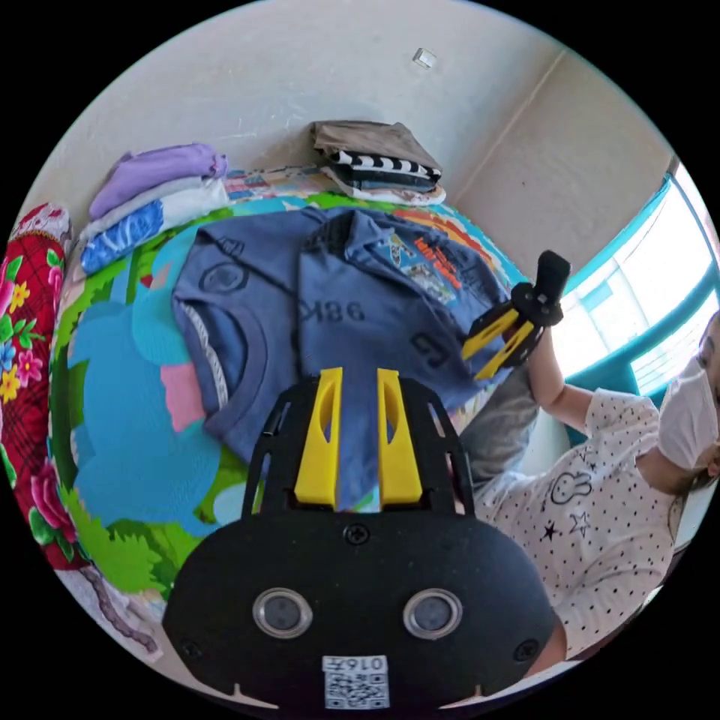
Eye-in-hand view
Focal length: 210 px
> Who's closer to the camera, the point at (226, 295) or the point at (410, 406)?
the point at (410, 406)
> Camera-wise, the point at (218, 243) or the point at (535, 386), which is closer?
the point at (218, 243)
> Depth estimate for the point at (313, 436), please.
7.9 centimetres
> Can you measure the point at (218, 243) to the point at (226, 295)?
14.6 centimetres
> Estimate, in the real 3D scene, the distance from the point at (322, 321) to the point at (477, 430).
55.1 centimetres
